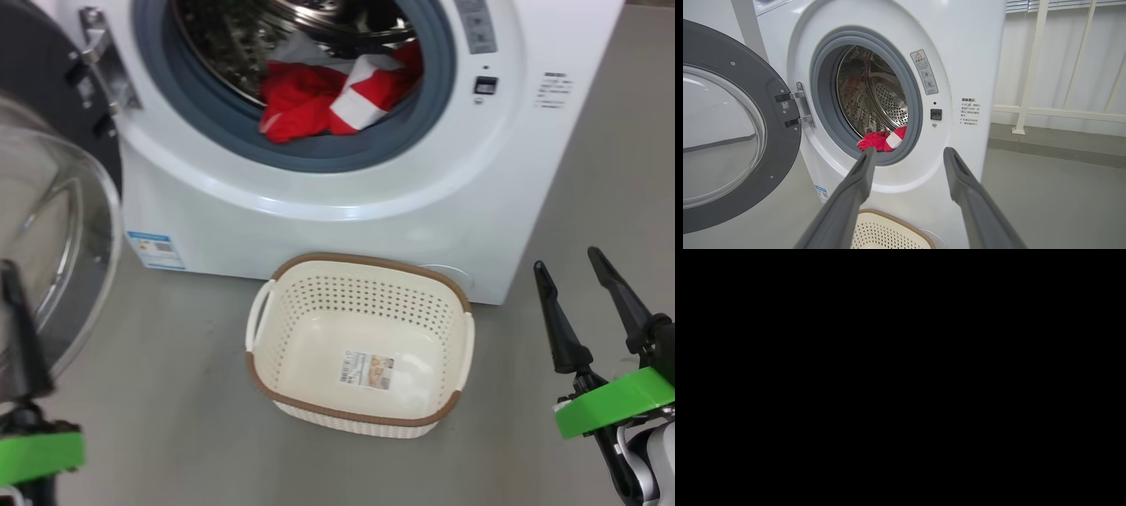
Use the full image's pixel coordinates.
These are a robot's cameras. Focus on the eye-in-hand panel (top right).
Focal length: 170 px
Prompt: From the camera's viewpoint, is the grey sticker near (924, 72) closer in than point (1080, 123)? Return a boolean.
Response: true

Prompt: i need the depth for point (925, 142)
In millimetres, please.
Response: 380

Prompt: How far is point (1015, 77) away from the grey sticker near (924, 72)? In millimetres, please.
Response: 1110

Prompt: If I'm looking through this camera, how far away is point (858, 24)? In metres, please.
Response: 0.34

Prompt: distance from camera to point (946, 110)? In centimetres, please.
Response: 32

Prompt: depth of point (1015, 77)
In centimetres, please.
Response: 112

